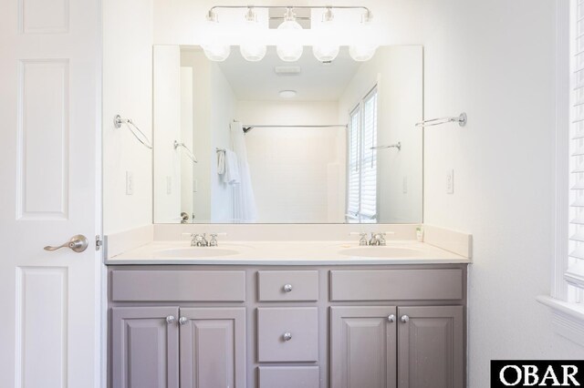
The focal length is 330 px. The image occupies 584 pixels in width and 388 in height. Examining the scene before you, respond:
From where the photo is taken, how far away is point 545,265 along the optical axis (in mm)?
1041

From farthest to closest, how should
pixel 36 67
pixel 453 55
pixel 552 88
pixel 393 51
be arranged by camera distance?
pixel 393 51, pixel 453 55, pixel 36 67, pixel 552 88

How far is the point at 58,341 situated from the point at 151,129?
1.16m

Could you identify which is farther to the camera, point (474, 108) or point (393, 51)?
point (393, 51)

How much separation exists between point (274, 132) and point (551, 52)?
1.33 metres

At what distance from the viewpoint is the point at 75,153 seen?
4.45 ft

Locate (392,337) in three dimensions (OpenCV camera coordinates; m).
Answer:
(0.44, 0.62, 1.45)

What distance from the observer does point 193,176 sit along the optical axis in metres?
2.00

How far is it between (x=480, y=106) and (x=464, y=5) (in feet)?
1.68

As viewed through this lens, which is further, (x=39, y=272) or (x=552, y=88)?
(x=39, y=272)

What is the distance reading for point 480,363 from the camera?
4.59ft

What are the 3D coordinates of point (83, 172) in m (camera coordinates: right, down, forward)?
(-0.85, -0.09, 1.36)

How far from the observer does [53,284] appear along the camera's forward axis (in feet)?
4.42

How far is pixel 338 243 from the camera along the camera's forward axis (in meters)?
1.94

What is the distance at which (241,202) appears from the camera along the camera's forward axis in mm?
1995

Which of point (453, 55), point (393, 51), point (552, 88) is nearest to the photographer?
point (552, 88)

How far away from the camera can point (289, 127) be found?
6.57ft

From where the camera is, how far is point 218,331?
145cm

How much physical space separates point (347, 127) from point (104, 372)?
170 centimetres

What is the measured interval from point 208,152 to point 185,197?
302mm

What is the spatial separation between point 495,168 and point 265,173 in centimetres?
118

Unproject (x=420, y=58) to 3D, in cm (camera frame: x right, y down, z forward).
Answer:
(77, -81, 200)
